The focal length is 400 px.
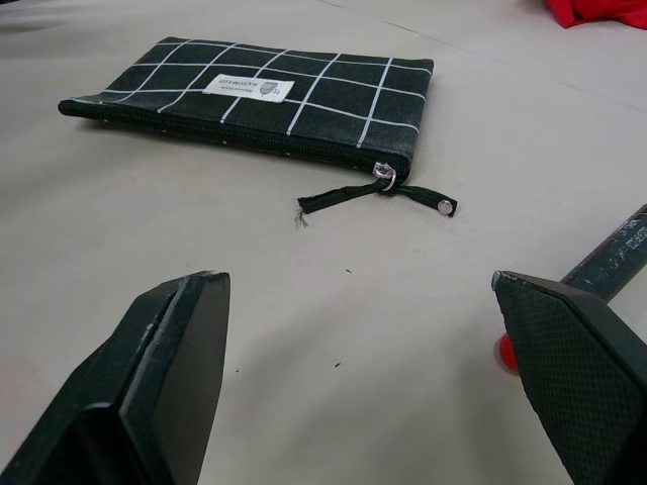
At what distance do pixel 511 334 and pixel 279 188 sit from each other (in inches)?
5.40

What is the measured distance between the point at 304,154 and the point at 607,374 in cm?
16.9

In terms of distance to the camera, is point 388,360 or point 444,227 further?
point 444,227

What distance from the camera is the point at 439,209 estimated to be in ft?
0.618

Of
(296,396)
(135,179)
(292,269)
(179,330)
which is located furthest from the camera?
(135,179)

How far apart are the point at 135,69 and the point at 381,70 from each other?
0.530 feet

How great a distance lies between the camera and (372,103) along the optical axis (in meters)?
0.227

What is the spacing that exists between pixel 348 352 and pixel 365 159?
10.0cm

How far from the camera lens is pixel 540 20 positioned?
0.383 meters

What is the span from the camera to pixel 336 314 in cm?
14.9

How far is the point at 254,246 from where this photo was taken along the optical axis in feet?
0.573

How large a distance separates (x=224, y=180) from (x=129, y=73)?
0.114 metres

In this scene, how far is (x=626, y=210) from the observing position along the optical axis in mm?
192

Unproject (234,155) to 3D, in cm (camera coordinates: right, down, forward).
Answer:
(-4.9, -5.0, 22.5)

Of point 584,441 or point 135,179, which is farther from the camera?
point 135,179

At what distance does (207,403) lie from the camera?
78mm

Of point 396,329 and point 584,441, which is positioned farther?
point 396,329

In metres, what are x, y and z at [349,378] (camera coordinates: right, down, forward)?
(0.010, 0.045, 0.132)

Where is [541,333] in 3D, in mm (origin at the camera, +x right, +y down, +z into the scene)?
(45, 18, 80)

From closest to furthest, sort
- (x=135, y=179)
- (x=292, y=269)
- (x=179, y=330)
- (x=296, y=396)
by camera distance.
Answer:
(x=179, y=330) → (x=296, y=396) → (x=292, y=269) → (x=135, y=179)

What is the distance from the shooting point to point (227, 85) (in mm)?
238

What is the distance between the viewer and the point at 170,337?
64mm

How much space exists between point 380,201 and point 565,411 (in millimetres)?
135
